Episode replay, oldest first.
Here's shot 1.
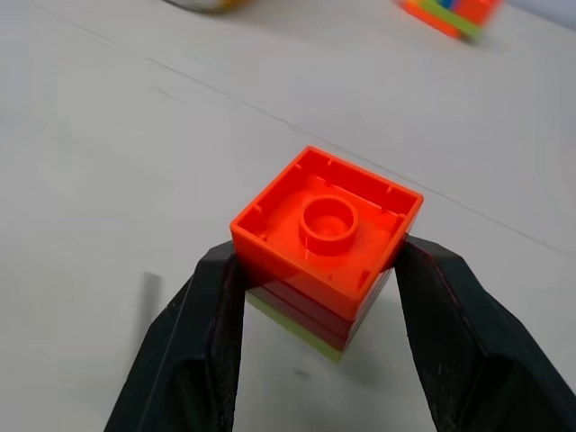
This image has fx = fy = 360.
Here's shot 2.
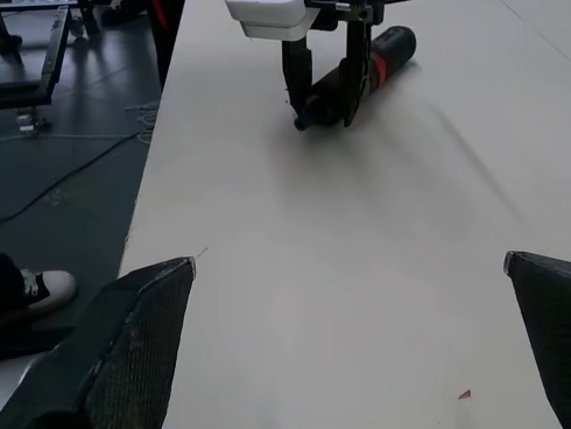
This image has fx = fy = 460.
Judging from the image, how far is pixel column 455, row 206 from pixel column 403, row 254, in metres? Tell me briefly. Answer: The distance of pixel column 455, row 206 from pixel column 403, row 254 is about 0.055 m.
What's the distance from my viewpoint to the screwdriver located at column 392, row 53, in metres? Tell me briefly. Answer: Along the camera's viewing axis, the screwdriver located at column 392, row 53 is 0.376 m out.
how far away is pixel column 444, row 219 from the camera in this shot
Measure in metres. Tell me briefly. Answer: In this image, the depth of pixel column 444, row 219 is roughly 0.267 m.
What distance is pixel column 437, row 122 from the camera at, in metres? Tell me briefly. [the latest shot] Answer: Pixel column 437, row 122 sits 0.345 m from the camera.
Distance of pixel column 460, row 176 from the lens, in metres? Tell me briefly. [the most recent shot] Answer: The estimated depth of pixel column 460, row 176 from the camera is 0.297 m.
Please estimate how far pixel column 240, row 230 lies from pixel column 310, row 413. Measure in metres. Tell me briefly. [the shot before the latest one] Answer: Measured in 3D, the distance from pixel column 240, row 230 to pixel column 310, row 413 is 0.053 m.
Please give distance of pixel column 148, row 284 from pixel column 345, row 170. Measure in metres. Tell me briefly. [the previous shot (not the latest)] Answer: From pixel column 148, row 284 to pixel column 345, row 170 it is 0.090 m.
